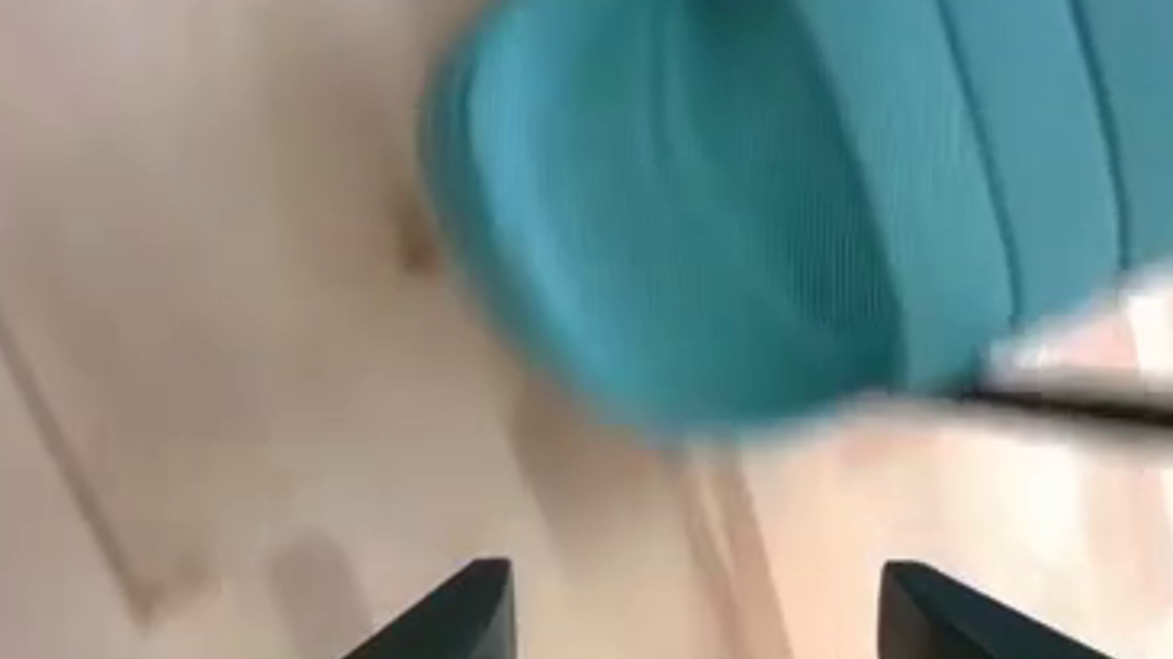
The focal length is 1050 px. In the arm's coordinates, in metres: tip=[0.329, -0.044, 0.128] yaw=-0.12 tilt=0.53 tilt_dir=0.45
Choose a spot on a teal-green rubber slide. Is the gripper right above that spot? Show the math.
Teal-green rubber slide: at (827, 130)
Spot straight below the gripper: (400, 456)
Gap right in the picture ≈ 0.053 m
Gap up in the picture ≈ 0.062 m
Picture right, in the arm's axes = (cos(yaw), sin(yaw)) = (cos(-0.12), sin(-0.12)) = (0.993, -0.120)
Picture up, in the arm's axes = (-sin(yaw), cos(yaw)) = (0.120, 0.993)
Move = gap right · picture right + gap up · picture up = 0.053 · (0.993, -0.120) + 0.062 · (0.120, 0.993) = (0.060, 0.055) m
Goal = tip + move = (0.329, -0.044) + (0.060, 0.055) = (0.389, 0.011) m
Length of the move = √(0.060² + 0.055²) = 0.081 m
Lined up (within 0.02 m)? 0.081 ≥ 0.02, so no
